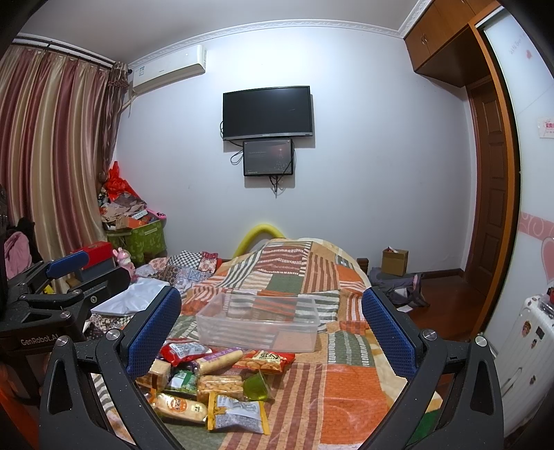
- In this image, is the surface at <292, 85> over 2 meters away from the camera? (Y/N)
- N
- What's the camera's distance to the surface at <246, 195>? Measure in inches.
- 69.5 inches
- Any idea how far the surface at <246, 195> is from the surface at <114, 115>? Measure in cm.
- 174.5 centimeters
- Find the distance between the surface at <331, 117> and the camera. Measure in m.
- 1.519 meters
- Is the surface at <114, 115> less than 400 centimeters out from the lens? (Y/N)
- Y
